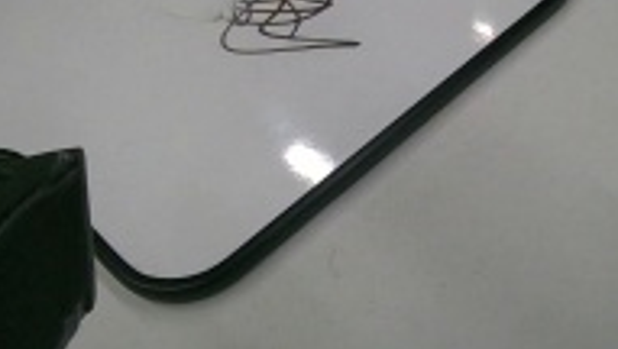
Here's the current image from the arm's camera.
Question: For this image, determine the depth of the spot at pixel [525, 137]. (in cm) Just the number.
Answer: 17.9

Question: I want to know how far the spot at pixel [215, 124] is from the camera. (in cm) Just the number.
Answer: 19.2

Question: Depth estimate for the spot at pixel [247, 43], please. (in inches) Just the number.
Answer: 8.3

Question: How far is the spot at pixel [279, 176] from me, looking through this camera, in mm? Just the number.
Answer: 178

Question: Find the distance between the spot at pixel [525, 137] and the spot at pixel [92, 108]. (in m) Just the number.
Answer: 0.120

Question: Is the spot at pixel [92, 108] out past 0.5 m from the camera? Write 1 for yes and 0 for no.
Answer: 0

